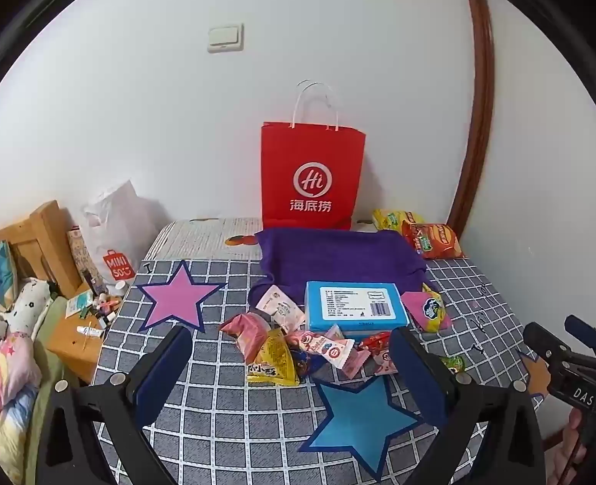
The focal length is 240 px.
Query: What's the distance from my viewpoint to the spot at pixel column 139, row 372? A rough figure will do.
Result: 0.06 metres
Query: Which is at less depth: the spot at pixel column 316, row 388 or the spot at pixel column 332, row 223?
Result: the spot at pixel column 316, row 388
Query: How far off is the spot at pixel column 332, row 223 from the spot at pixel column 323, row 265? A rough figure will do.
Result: 0.13 metres
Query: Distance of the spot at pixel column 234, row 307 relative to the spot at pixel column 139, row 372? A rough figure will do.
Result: 0.34 metres
